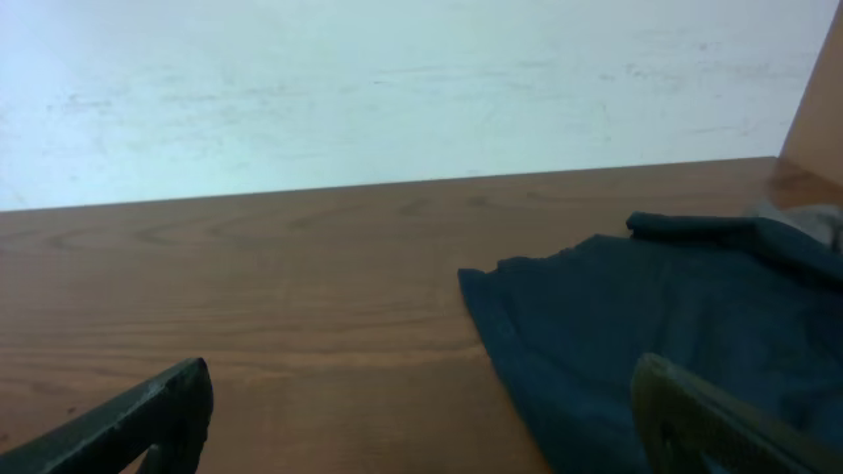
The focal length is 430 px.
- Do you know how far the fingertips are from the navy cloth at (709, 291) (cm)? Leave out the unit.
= 32.3
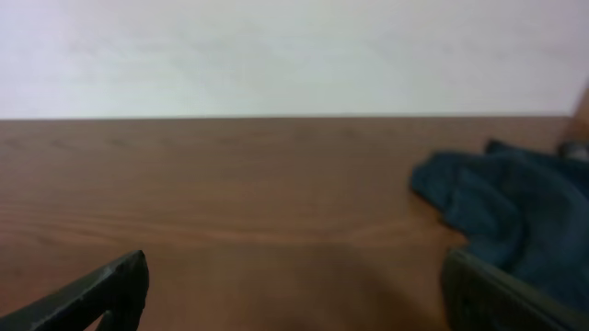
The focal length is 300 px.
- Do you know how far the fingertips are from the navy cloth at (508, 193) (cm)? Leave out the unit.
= 34.6
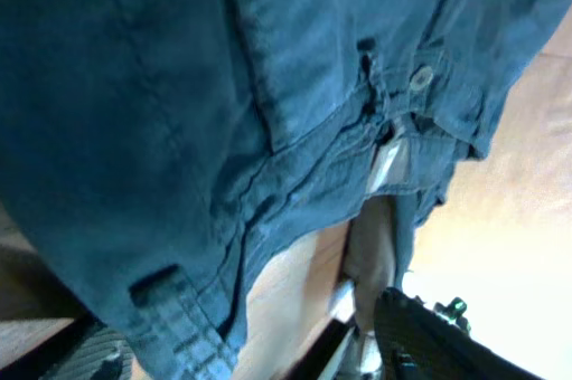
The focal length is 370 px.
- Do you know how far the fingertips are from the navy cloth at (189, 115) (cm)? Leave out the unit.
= 5.2
